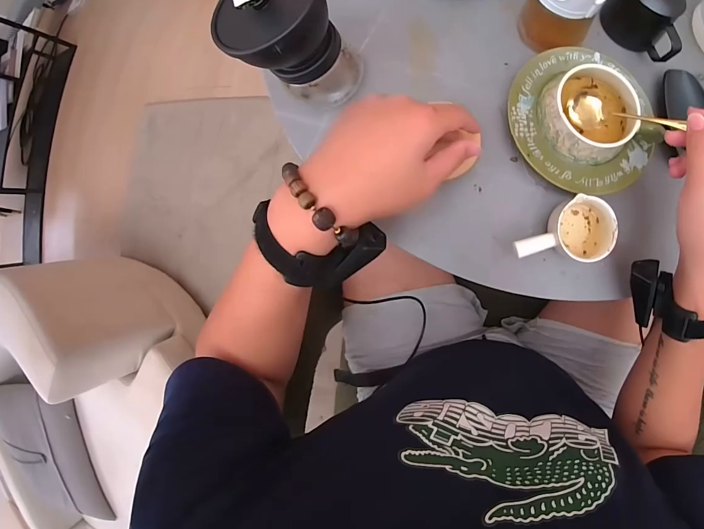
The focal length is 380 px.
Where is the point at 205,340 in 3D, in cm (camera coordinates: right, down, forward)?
(-14.8, 7.2, 35.1)

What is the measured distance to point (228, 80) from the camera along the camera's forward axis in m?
1.155

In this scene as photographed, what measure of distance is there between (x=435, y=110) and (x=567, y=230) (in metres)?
0.191

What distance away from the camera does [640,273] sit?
271mm

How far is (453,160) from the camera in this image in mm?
290

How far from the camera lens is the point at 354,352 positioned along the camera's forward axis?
583 millimetres

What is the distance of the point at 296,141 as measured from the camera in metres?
0.437

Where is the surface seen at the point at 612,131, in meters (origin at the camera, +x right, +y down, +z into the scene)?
(0.254, -0.140, 0.299)

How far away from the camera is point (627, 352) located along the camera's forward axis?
0.427m

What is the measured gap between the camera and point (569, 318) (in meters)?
0.515

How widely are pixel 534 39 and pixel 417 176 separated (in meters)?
0.242

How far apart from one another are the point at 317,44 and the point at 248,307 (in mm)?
231

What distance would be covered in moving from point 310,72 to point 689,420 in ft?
1.716

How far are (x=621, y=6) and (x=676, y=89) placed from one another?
0.394 ft

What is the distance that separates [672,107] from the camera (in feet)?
0.890

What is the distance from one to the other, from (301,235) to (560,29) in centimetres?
33.9

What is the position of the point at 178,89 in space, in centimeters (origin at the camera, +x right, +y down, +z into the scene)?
(-66.3, -62.4, 117.7)

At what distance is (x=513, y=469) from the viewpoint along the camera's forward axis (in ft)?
0.771
